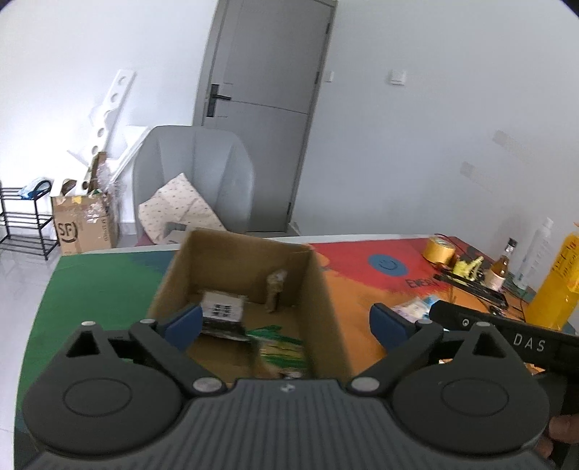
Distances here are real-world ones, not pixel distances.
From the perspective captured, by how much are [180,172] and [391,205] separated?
968 mm

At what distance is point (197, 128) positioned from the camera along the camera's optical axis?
0.969 meters

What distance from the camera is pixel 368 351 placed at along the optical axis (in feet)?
1.048

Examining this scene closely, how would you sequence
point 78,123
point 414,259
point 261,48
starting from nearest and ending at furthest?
1. point 414,259
2. point 78,123
3. point 261,48

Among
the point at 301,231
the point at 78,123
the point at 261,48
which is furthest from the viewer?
the point at 301,231

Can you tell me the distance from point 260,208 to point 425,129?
1.392 meters

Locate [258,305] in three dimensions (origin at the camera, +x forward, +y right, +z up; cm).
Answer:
(35.3, -3.8, -8.4)

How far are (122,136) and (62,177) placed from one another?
479 millimetres

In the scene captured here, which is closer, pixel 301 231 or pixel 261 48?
pixel 261 48

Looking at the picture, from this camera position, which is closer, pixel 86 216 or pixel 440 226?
pixel 440 226

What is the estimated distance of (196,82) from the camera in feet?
4.775

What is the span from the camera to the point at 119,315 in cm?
28.5

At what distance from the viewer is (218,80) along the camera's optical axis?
150.1 centimetres

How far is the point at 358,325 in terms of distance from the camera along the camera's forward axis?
36.4cm

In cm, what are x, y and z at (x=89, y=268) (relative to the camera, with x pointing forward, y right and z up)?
(34.2, -31.1, -4.0)

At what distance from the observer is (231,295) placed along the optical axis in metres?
0.325

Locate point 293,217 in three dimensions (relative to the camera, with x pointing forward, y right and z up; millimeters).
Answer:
(2215, 53, 207)

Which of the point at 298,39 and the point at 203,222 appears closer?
the point at 203,222

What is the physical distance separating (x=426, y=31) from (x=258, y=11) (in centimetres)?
112.7

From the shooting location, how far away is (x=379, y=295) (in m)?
0.443

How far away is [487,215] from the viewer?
31.01 inches

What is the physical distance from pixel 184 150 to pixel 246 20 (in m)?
1.216

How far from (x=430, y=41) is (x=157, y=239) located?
1461 millimetres
